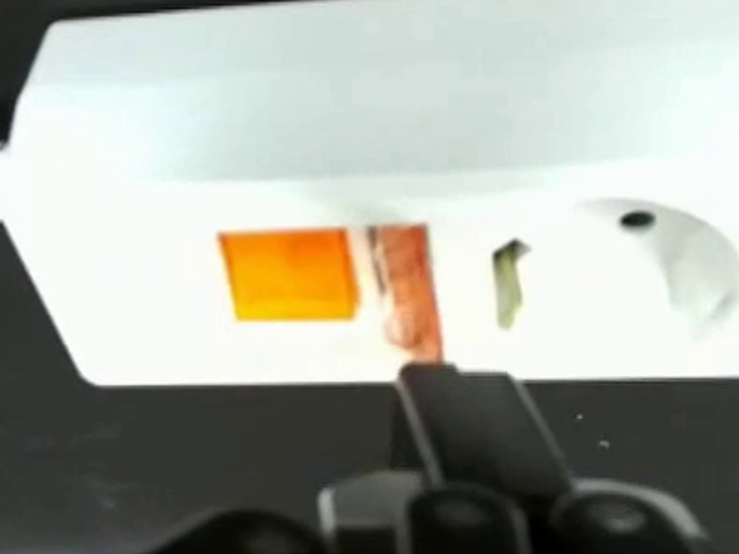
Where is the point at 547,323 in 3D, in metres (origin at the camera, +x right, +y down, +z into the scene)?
(0.027, 0.007, 0.219)

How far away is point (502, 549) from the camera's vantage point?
12.4cm

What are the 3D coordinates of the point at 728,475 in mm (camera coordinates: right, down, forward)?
(78, 44, 309)

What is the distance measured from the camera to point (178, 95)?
20.4 cm

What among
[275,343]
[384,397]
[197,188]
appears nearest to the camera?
[197,188]

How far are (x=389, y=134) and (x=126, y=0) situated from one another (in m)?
0.052

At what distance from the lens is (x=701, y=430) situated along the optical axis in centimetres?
29.5

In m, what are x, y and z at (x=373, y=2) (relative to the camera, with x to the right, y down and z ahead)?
(0.000, -0.042, 0.208)

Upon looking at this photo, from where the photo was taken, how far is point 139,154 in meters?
0.199

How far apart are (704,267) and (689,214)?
1.8 centimetres

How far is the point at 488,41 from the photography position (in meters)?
0.199

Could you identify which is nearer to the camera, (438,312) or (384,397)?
(438,312)

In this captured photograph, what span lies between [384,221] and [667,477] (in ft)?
0.465

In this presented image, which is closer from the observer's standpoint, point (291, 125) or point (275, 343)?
point (291, 125)

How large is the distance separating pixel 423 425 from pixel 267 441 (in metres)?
0.161

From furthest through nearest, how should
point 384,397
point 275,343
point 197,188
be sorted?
point 384,397, point 275,343, point 197,188

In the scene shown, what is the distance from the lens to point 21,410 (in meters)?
0.306

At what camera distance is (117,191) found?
19.8 cm

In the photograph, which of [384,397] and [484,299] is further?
[384,397]

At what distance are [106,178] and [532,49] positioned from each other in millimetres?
64

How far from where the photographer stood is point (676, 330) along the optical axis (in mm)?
216

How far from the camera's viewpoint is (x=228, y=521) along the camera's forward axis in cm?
12.2
